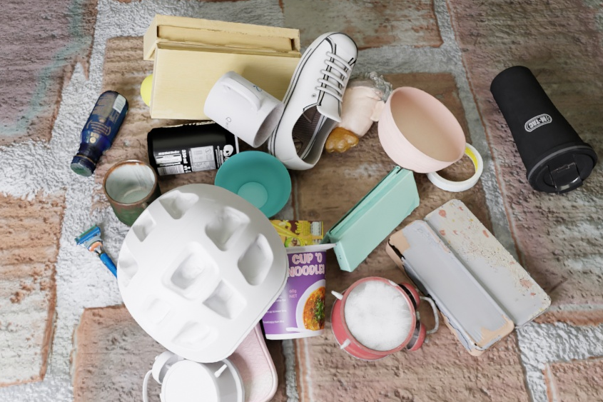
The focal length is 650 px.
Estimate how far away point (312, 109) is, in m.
1.016
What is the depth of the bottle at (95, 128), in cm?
112.5
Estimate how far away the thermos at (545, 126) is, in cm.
108.2
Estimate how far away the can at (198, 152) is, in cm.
108.9
